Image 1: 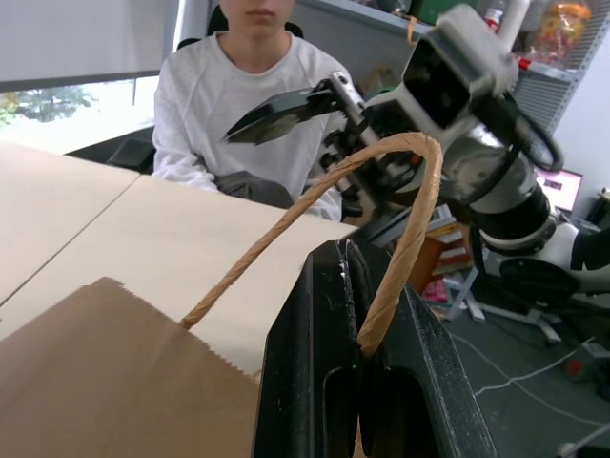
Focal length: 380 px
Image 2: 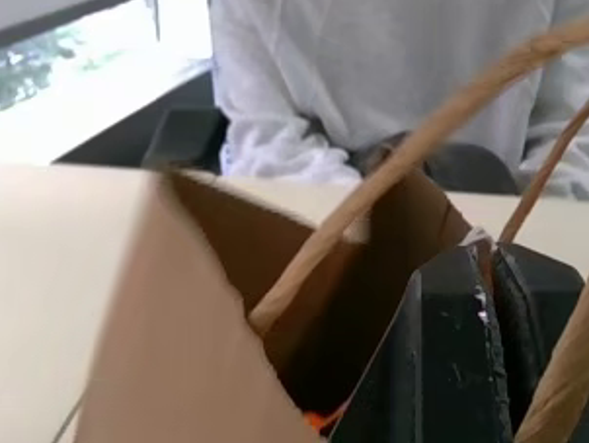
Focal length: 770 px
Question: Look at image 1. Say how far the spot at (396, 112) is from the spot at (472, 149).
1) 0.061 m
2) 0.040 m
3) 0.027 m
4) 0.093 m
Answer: 1) 0.061 m

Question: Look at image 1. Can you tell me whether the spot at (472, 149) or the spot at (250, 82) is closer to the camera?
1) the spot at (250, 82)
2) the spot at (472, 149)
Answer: 2) the spot at (472, 149)

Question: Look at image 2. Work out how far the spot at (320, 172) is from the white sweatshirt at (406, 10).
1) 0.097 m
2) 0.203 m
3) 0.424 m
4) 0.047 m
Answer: 2) 0.203 m

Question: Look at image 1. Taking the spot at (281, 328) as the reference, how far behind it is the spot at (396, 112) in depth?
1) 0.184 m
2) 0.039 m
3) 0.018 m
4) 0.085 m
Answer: 1) 0.184 m

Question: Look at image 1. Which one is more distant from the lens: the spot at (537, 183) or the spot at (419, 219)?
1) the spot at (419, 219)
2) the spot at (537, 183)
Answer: 2) the spot at (537, 183)

